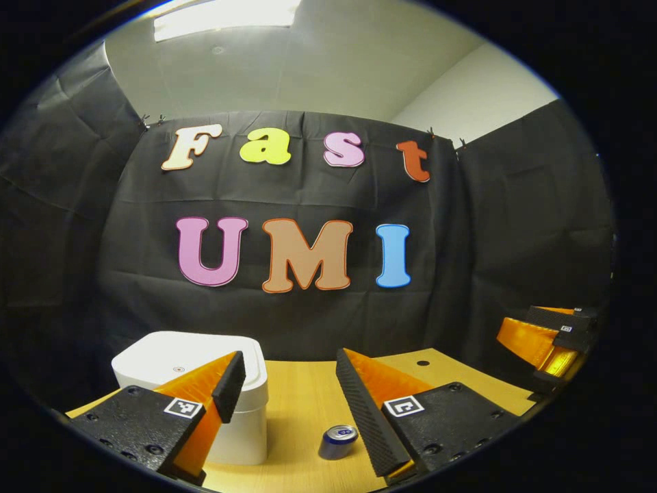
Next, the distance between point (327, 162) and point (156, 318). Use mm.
1034

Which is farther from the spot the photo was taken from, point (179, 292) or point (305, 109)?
point (305, 109)

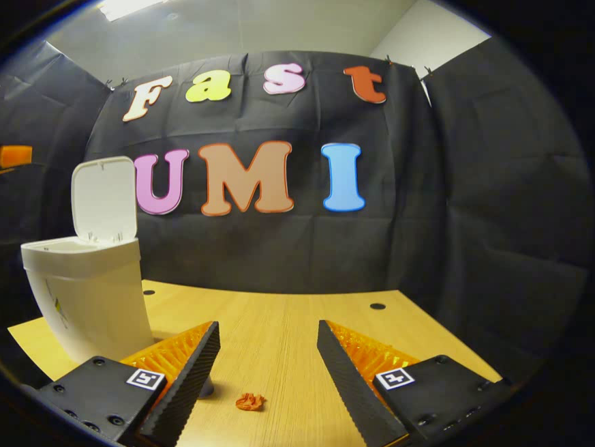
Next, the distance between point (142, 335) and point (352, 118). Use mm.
1035

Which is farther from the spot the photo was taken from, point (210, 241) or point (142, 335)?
point (210, 241)

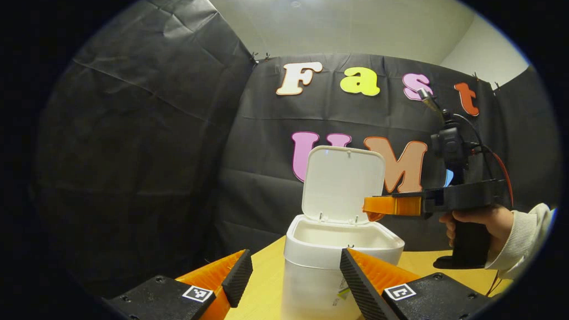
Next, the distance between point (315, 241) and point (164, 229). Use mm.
606

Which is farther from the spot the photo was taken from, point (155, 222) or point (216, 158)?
point (216, 158)

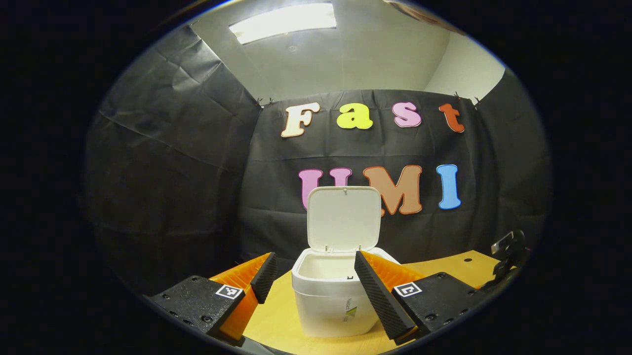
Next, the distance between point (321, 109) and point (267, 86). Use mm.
1533

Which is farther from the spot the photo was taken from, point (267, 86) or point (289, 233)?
point (267, 86)

